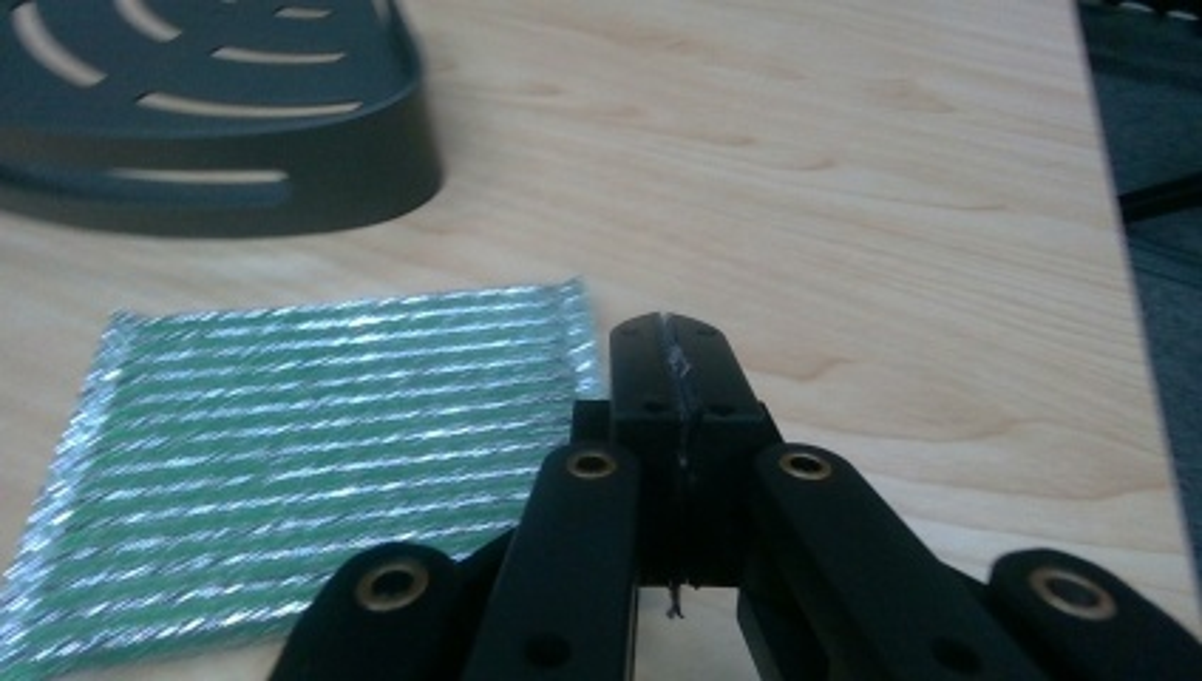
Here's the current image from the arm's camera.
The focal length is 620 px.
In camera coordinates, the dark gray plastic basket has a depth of 9.5 in.
